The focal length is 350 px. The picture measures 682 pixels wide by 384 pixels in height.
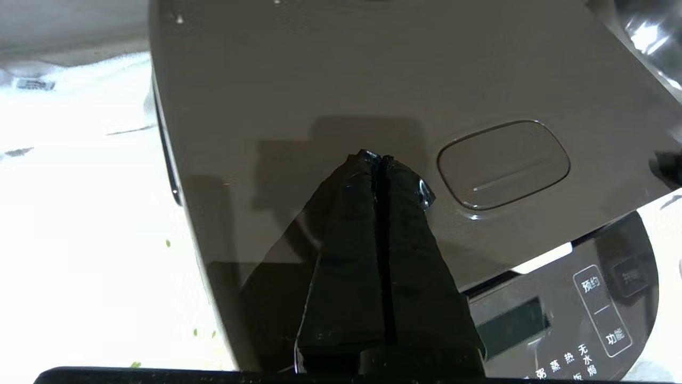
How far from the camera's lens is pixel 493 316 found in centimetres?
16.1

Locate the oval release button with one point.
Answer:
[503,164]

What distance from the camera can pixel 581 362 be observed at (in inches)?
6.80

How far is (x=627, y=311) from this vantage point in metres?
0.182
